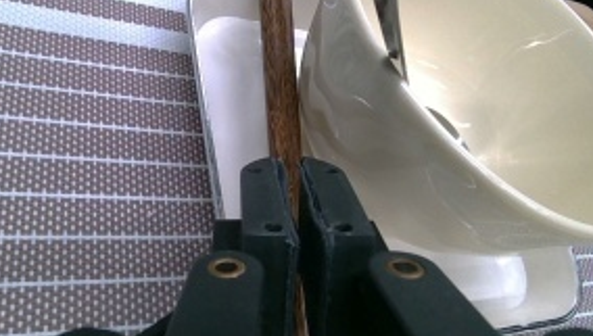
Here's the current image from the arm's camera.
the white square plate at pixel (239, 55) z distance from camera = 18 cm
deeper object, the cream bowl at pixel (521, 130) vs the spot at pixel (539, 207) = the cream bowl at pixel (521, 130)
depth to the spot at pixel (504, 163) = 20 cm
est. distance the white square plate at pixel (239, 55) to the cream bowl at pixel (521, 130) = 12 cm
nearer the camera, the spot at pixel (401, 128) or the spot at pixel (222, 27) = the spot at pixel (401, 128)
the spot at pixel (312, 182) depth (from camera) = 9 cm
the spot at pixel (445, 17) depth (from camera) = 19 cm
distance from camera to the spot at pixel (412, 180) = 12 cm
